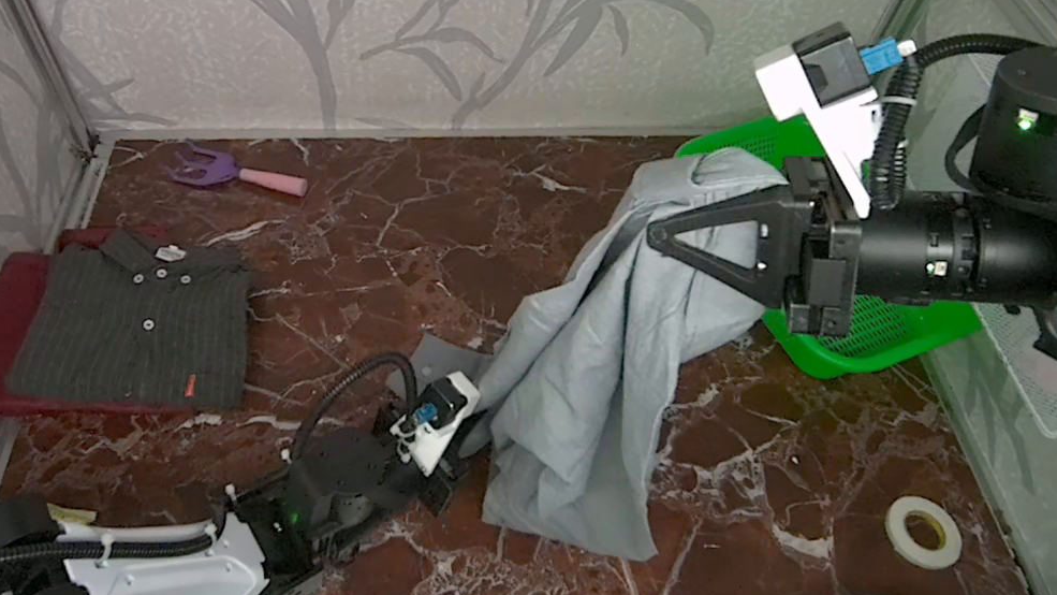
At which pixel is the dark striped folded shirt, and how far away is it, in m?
(123, 316), 0.959 m
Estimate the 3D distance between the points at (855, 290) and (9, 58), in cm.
108.2
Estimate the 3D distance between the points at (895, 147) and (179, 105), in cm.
108.3
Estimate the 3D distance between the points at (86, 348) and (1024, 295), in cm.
88.9
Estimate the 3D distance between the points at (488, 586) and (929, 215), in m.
0.614
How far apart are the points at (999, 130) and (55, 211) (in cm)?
119.4
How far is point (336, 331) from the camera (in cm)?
102.7
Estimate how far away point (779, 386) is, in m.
0.981
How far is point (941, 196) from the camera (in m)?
0.407
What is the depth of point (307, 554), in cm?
64.6
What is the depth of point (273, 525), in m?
0.654
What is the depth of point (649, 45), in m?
1.172
